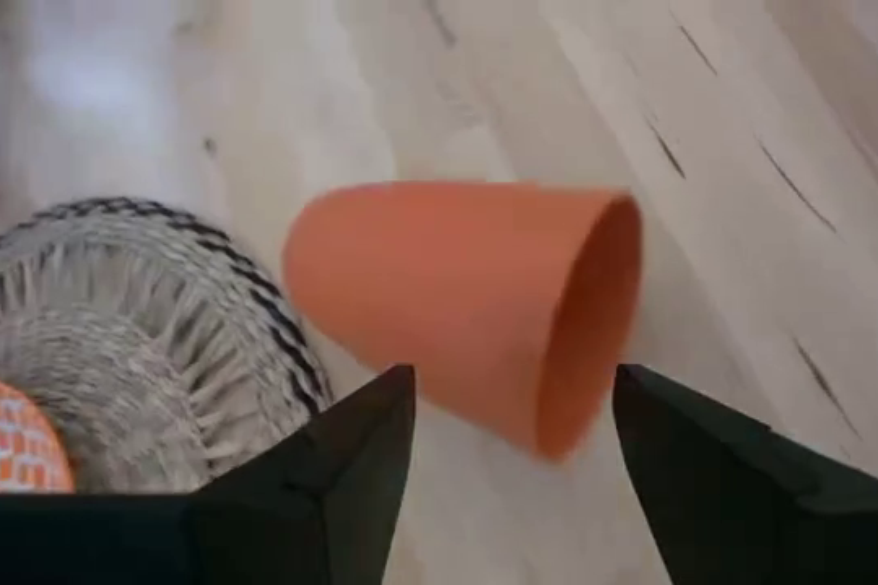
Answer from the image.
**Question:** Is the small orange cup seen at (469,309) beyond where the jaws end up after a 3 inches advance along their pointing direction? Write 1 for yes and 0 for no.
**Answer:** 0

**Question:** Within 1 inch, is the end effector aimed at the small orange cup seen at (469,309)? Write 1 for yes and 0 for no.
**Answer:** 1

